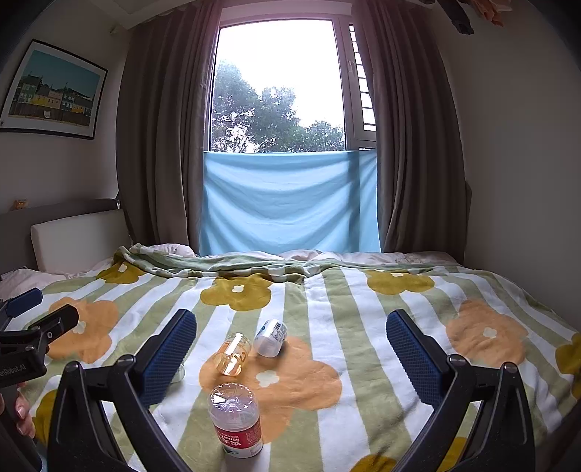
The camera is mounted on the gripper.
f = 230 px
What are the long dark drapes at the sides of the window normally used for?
Blocking light and giving privacy
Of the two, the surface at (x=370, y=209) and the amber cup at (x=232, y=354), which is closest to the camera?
the amber cup at (x=232, y=354)
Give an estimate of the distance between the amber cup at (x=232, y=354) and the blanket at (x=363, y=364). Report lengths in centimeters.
26.4 cm
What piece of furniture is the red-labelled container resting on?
Bed
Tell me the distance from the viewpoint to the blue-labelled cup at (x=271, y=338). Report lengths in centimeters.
43.4 cm
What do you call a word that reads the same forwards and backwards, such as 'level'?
A palindrome
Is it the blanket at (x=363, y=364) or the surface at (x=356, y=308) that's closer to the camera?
the blanket at (x=363, y=364)
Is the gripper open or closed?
The gripper is open.
